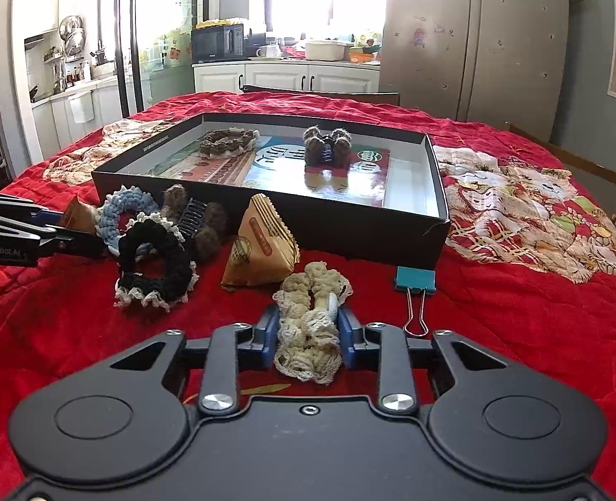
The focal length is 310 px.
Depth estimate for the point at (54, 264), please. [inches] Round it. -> I'd say 8 inches.
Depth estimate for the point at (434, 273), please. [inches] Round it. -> I'd say 8 inches.
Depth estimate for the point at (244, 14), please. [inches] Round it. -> I'd say 73 inches.
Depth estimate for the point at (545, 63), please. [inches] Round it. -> I'd say 35 inches.
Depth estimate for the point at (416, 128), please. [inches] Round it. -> I'd say 20 inches.
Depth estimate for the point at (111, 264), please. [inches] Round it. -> I'd say 8 inches.
